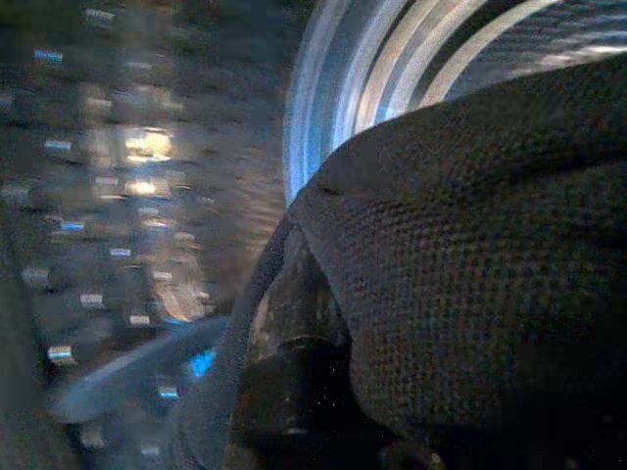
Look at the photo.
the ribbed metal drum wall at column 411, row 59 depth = 46 cm
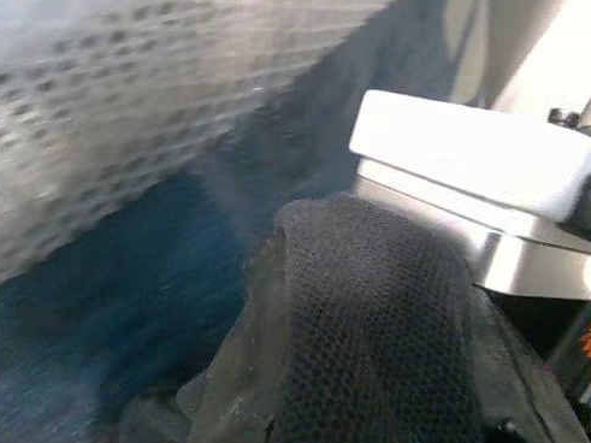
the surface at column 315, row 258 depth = 7 cm
